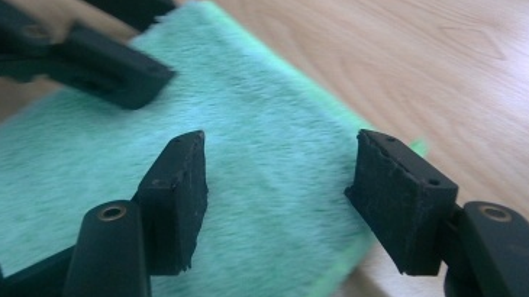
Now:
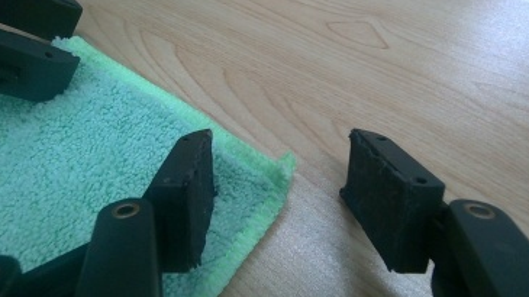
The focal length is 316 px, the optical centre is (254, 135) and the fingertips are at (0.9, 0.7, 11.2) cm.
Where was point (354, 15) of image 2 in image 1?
[467, 23]
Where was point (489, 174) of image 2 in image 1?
out of view
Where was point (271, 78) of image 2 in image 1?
[388, 73]
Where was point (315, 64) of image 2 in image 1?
[430, 65]
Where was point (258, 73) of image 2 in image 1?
[375, 66]
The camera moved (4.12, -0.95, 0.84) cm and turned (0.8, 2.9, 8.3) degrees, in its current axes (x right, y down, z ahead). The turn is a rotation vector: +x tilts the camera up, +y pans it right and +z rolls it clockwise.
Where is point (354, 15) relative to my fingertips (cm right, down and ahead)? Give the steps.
In image 1: (467, 23)
Lens distortion: small
With the camera's turn undone = (467, 23) rotated by (-0.8, -2.9, -8.3) degrees = (426, 4)
Disparity in x = 426 - 354 = 72 px
Pixels from centre = 426 - 254 = 172 px
Depth = (focal length * move right - pixels from centre * move ahead) / disparity = (316 * 4.12 - 172 * 0.84) / 72 = (1301.92 - 144.48) / 72 = 1157.44 / 72 = 16.1 cm
Right of the camera = (x - centre x) * depth / focal length = (354 - 254) * 16.1 / 316 = 5.1 cm
Down from the camera = (y - centre y) * depth / focal length = (15 - 135) * 16.1 / 316 = -6.1 cm
From the fingertips = (right, down, depth) - fingertips = (5.1, -6.1, 16.1) - (0.9, 0.7, 11.2) = (4.2, -6.8, 4.9) cm
Between the fingers? no
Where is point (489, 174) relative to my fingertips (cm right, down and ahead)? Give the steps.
In image 1: out of view, so can't triangulate
Depth by eye ≈ 10.9 cm
Right of the camera = (x - centre x) * depth / focal length = (489 - 254) * 10.9 / 316 = 8.1 cm
Down from the camera = (y - centre y) * depth / focal length = (174 - 135) * 10.9 / 316 = 1.3 cm
From the fingertips = (right, down, depth) - fingertips = (8.1, 1.3, 10.9) - (0.9, 0.7, 11.2) = (7.2, 0.6, -0.3) cm
Between the fingers? no
